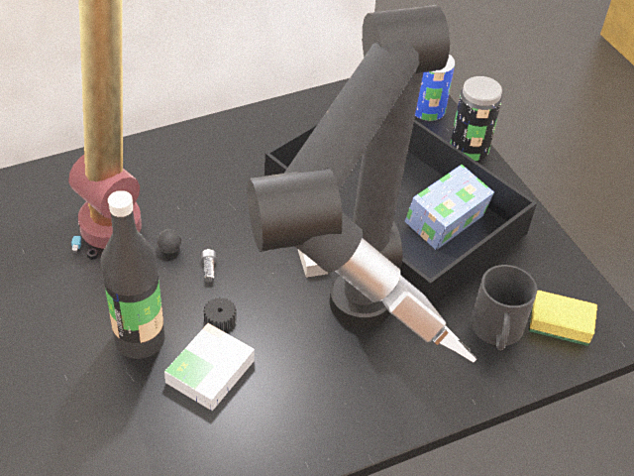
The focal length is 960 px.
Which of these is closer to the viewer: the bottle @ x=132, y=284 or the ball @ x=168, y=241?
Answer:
bottle
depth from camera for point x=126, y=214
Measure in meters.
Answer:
1.24
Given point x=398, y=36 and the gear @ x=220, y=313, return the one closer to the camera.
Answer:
point x=398, y=36
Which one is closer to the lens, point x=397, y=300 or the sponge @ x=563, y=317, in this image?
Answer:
point x=397, y=300
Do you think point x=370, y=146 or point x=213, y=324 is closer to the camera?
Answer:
point x=370, y=146
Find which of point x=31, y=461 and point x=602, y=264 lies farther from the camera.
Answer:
point x=602, y=264
